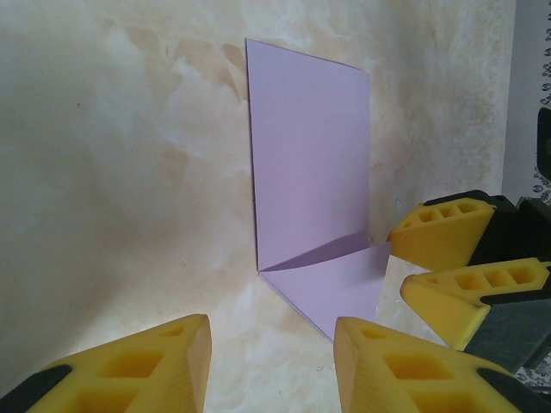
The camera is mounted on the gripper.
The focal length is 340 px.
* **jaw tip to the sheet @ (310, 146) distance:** 10 centimeters
